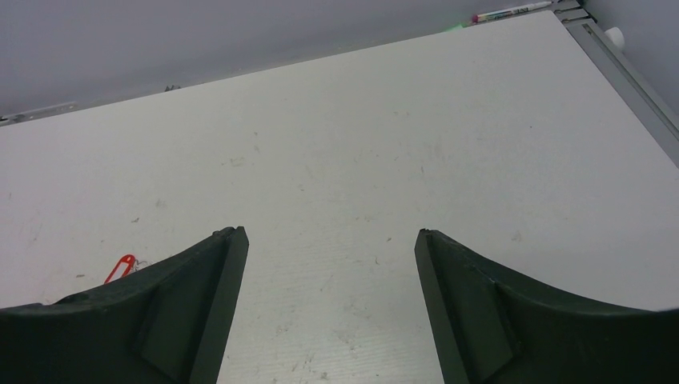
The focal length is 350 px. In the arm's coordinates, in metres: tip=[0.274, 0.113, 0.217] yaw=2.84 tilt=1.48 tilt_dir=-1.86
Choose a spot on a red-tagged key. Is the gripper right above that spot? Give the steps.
Red-tagged key: pixel (128, 260)
Going straight down, the gripper lands at: (382, 340)
Offset right in the picture ~ -0.314 m
Offset up in the picture ~ 0.110 m
Picture right, in the arm's axes = (cos(yaw), sin(yaw)) = (cos(2.84), sin(2.84)) = (-0.955, 0.297)
Picture up, in the arm's axes = (-sin(yaw), cos(yaw)) = (-0.297, -0.955)
Move = offset right * picture right + offset up * picture up = -0.314 * (-0.955, 0.297) + 0.110 * (-0.297, -0.955) = (0.267, -0.198) m
Goal = tip + move = (0.274, 0.113) + (0.267, -0.198) = (0.541, -0.085) m
Length of the move = sqrt(0.267**2 + (-0.198)**2) = 0.332 m
Lined up (within 0.02 m)? 0.332 >= 0.02, so no
